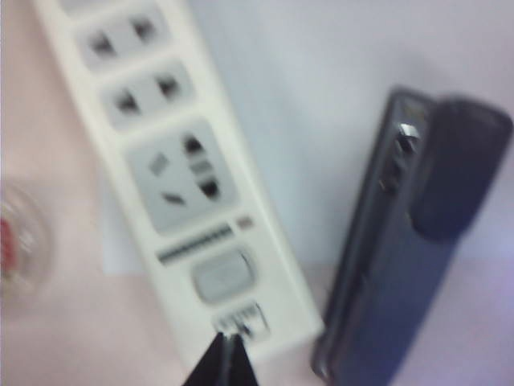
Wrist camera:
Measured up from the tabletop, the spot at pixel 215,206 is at 0.035 metres.
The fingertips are 0.077 metres off the tabletop.
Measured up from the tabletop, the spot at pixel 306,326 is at 0.035 metres.
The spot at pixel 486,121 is 0.058 metres above the tabletop.
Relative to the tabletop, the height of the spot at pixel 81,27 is 0.036 metres.
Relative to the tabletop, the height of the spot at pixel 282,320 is 0.035 metres.
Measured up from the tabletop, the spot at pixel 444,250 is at 0.047 metres.
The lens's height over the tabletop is 0.173 metres.
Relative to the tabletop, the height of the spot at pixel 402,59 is 0.000 metres.
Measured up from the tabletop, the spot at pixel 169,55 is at 0.035 metres.
